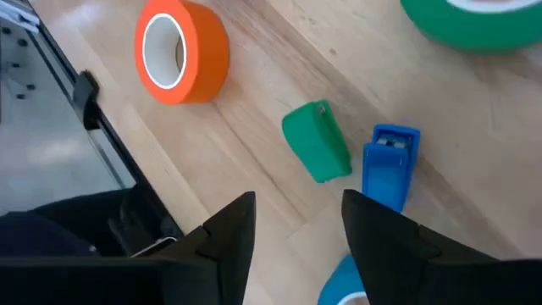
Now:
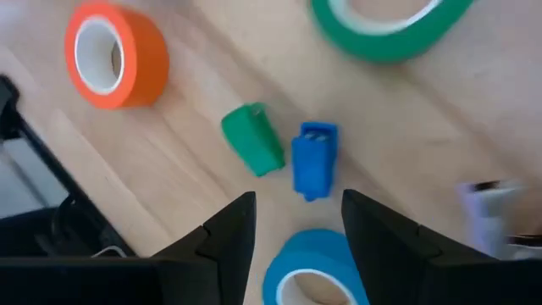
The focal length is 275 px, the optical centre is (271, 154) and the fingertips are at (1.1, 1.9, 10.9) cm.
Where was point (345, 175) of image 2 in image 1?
[426, 188]
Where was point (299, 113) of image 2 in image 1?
[372, 114]
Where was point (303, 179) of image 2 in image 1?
[373, 189]
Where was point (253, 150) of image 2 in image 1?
[314, 153]
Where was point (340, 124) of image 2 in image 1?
[423, 129]
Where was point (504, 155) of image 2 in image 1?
out of view
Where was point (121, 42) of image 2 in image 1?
[184, 37]
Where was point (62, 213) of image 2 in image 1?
[130, 201]
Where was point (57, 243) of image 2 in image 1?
[124, 229]
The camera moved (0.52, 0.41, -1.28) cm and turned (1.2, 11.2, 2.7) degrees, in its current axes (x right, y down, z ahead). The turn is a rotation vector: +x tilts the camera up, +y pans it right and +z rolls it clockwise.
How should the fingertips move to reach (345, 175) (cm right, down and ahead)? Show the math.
Match in image 1: (426, 188)
Lens distortion: small, but there's too little parallax to triangulate reliably
Depth by eye ≈ 14.5 cm
Right of the camera = (x − centre x) × depth ÷ focal length = (345 − 271) × 14.5 ÷ 275 = 3.9 cm
Down from the camera = (y − centre y) × depth ÷ focal length = (175 − 154) × 14.5 ÷ 275 = 1.1 cm
Offset = (right, down, depth) − fingertips = (3.9, 1.1, 14.5) − (1.1, 1.9, 10.9) = (2.8, -0.8, 3.6) cm
Between the fingers? no
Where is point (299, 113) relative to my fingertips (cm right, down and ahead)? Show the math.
Match in image 1: (372, 114)
Lens distortion: small
Corrected for the turn = (372, 114) rotated by (-1.2, -11.2, -2.7) degrees = (312, 118)
Parallax in x = 312 − 299 = 13 px
Pixels from centre = 312 − 271 = 41 px
Depth = (focal length × move right − pixels from centre × move ahead) ÷ parallax = (275 × 0.52 − 41 × (-1.28)) ÷ 13 = (143 − (-52.48)) ÷ 13 = 195.48 ÷ 13 = 15.0 cm
Right of the camera = (x − centre x) × depth ÷ focal length = (299 − 271) × 15.0 ÷ 275 = 1.5 cm
Down from the camera = (y − centre y) × depth ÷ focal length = (113 − 154) × 15.0 ÷ 275 = -2.2 cm
Offset = (right, down, depth) − fingertips = (1.5, -2.2, 15.0) − (1.1, 1.9, 10.9) = (0.4, -4.1, 4.1) cm
Between the fingers? no
